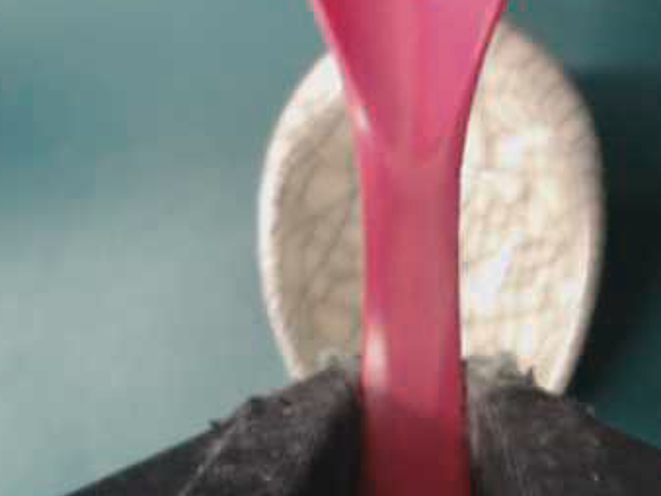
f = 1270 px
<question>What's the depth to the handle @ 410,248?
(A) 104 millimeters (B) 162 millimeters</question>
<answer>B</answer>
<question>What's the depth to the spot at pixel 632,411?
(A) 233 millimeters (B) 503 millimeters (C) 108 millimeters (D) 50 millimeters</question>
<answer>A</answer>
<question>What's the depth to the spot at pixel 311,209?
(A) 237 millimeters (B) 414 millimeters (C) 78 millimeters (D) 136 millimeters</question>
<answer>A</answer>
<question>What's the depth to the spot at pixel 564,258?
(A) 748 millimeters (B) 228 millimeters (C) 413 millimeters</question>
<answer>B</answer>
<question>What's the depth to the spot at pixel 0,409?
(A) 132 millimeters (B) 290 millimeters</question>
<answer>B</answer>
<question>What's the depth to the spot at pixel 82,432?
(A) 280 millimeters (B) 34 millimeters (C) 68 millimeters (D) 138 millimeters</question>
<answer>A</answer>
